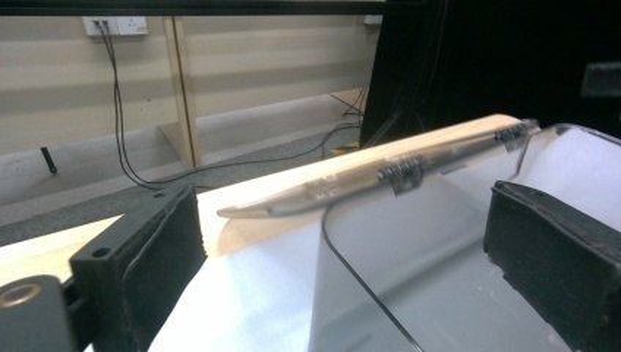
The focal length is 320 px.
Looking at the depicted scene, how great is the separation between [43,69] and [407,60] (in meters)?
1.272

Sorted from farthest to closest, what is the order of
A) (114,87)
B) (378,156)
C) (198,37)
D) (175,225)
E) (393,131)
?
(393,131), (198,37), (114,87), (378,156), (175,225)

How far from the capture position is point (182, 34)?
113.2 cm

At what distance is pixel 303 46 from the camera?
143.3 centimetres

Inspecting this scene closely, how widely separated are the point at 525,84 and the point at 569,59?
15.0 centimetres

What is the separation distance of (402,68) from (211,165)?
37.75 inches

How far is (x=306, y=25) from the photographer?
1.382 m

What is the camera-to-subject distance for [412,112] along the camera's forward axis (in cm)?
143.4

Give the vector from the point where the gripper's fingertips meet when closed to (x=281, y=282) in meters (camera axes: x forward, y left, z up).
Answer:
(0.099, 0.029, -0.063)

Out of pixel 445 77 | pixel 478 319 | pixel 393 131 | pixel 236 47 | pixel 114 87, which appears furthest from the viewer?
pixel 393 131

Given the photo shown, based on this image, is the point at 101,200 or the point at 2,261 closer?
the point at 2,261

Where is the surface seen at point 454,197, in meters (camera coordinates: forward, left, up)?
(0.212, -0.096, -0.014)

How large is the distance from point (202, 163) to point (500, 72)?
1326 millimetres

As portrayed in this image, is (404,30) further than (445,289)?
Yes

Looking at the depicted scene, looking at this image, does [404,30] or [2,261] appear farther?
[404,30]

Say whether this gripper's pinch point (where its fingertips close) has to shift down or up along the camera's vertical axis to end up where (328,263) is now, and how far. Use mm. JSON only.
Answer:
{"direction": "down", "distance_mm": 25}

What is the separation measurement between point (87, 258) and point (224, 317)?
150 mm

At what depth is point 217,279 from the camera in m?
0.210

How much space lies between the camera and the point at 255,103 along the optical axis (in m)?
1.467

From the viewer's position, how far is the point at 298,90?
155.3 centimetres

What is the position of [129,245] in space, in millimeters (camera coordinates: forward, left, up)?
(62, 36, -14)

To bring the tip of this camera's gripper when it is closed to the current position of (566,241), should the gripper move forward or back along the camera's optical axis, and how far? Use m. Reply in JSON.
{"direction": "back", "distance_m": 0.046}

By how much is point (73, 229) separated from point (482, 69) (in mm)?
1432

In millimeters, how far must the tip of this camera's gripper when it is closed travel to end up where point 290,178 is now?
237

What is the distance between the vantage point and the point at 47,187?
4.183ft

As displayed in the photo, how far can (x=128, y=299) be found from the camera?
6.0cm

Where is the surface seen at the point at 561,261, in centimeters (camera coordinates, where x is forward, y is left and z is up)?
(6.9, -5.5, -1.9)
